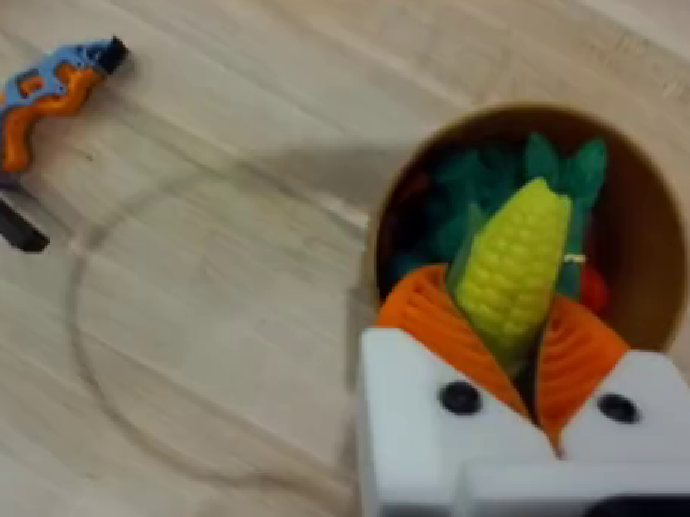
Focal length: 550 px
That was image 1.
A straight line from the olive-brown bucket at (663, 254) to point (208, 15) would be 28.1 cm long.
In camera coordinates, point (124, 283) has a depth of 33.5 cm.
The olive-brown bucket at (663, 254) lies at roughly 24.5 cm from the camera.
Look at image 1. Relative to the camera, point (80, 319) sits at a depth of 33.5 cm.
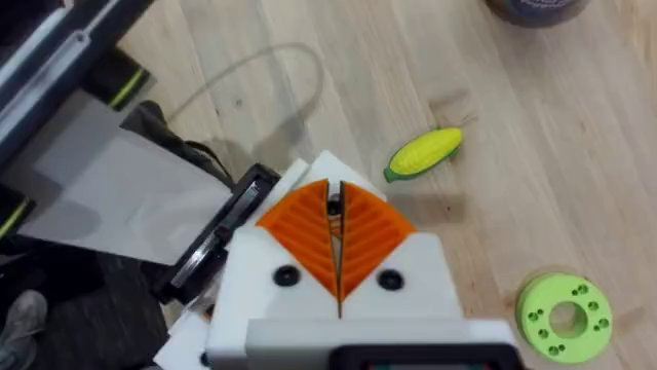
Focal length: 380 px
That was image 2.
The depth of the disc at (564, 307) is 39.8 cm.
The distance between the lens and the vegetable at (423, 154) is 38.6 cm.
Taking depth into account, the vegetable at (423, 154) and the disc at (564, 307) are 22.3 cm apart.
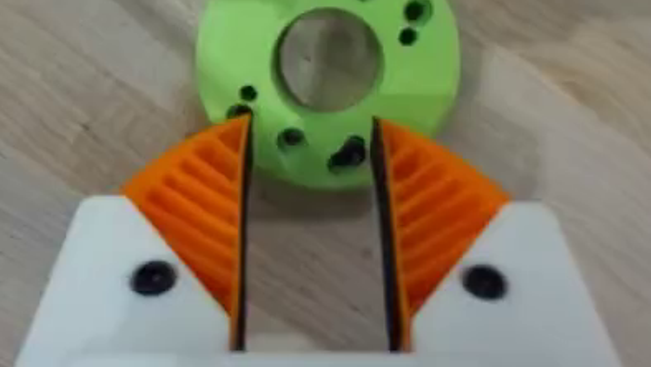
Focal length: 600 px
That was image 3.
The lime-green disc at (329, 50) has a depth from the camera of 21.9 cm.
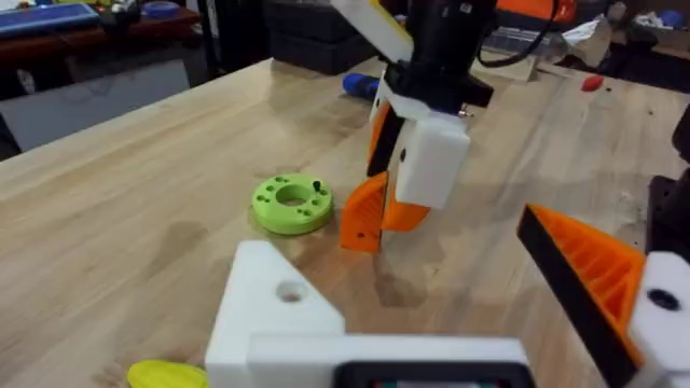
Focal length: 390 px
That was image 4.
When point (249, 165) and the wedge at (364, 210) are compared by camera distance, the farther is point (249, 165).
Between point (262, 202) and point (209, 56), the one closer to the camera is point (262, 202).
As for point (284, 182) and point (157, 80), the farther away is point (157, 80).
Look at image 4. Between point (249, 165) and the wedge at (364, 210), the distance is 21.4 cm.
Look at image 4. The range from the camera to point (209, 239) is 40.5 cm.
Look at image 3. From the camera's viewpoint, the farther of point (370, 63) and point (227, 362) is point (370, 63).
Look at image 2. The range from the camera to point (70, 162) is 14.8 cm.
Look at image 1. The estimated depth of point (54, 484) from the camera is 33.7 cm.
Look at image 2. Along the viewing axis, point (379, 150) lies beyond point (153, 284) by 19.3 cm.
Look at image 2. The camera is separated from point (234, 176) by 42.5 cm.
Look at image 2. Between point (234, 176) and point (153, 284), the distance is 21.1 cm.
